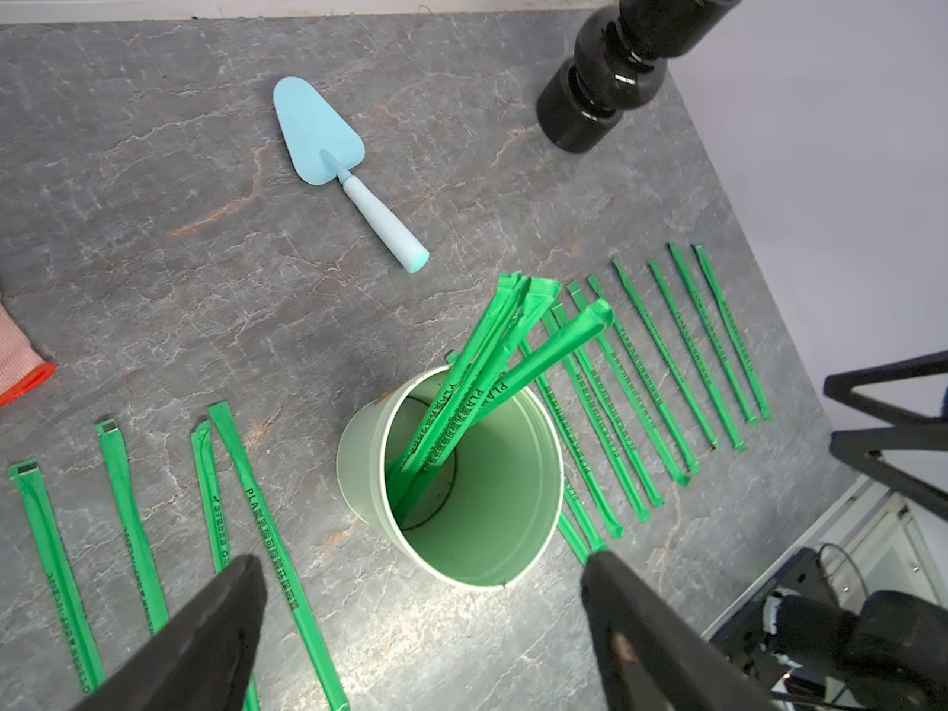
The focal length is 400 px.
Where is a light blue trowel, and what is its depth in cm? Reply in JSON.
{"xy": [323, 141], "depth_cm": 37.6}
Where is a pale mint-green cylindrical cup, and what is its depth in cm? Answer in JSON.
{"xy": [516, 457], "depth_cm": 26.4}
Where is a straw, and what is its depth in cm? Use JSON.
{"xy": [698, 247], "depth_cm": 53.0}
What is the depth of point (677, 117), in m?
0.578
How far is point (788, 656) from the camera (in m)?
0.399
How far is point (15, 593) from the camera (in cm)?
25.4
